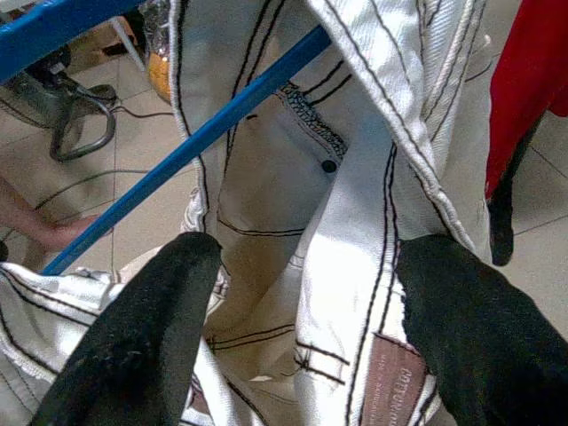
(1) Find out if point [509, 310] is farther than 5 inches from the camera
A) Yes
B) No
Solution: B)
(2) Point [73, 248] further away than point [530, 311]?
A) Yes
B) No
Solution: A)
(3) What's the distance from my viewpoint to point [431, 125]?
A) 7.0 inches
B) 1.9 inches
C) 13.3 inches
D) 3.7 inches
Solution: D)
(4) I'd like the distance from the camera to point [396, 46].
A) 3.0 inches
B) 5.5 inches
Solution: A)
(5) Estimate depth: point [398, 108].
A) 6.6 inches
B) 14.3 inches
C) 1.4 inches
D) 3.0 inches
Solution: D)
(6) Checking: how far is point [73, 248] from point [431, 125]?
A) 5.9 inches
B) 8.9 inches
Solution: A)
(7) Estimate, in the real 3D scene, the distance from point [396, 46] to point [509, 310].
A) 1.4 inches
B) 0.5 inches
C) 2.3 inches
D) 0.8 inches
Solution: C)
